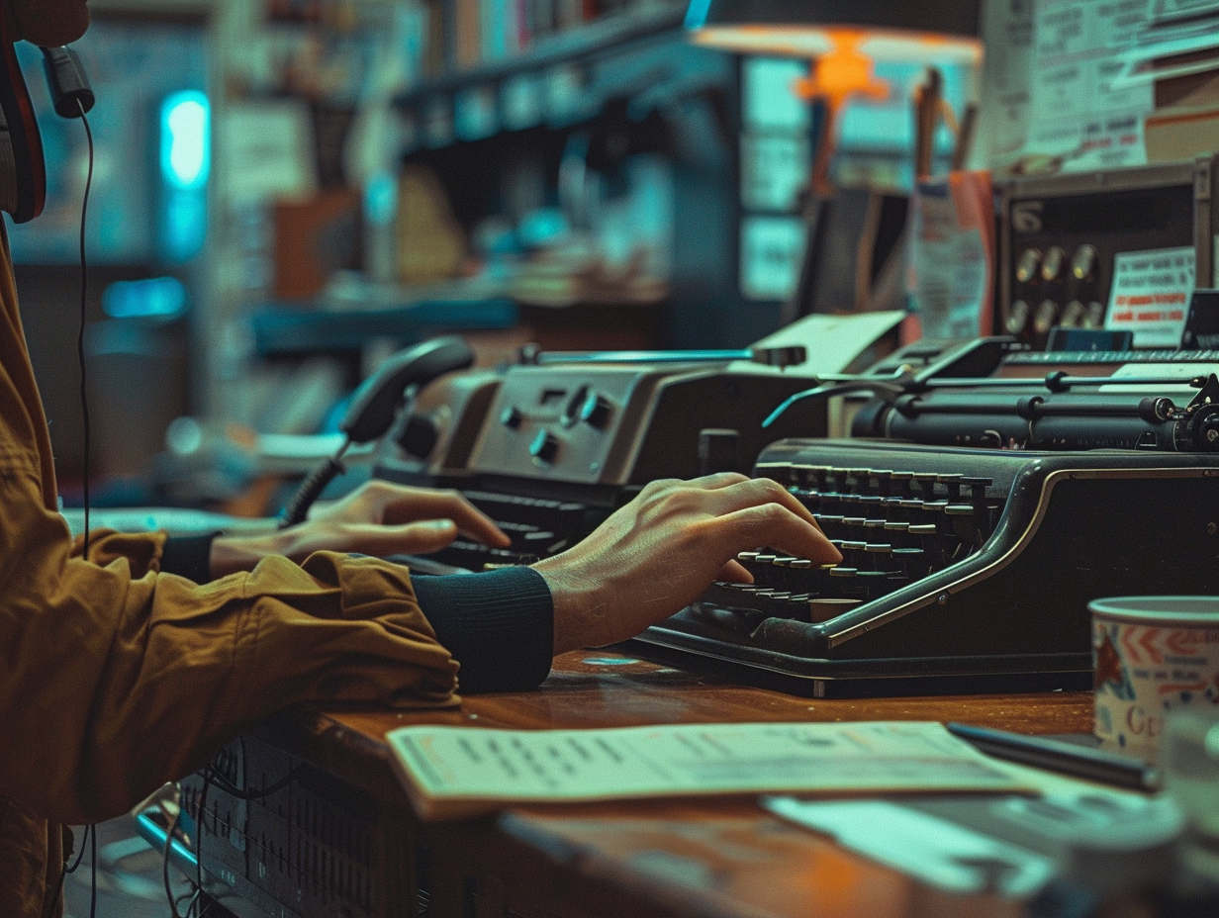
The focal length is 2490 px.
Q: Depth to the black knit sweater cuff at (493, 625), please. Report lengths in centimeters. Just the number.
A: 138.5
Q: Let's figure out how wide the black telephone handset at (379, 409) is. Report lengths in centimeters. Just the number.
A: 4.0
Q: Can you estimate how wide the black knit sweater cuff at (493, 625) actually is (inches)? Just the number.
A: 2.9
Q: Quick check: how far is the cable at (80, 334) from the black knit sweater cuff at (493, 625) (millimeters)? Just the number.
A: 299
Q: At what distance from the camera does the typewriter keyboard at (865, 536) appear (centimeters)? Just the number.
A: 150.4
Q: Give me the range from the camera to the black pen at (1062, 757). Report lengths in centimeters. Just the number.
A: 116.5
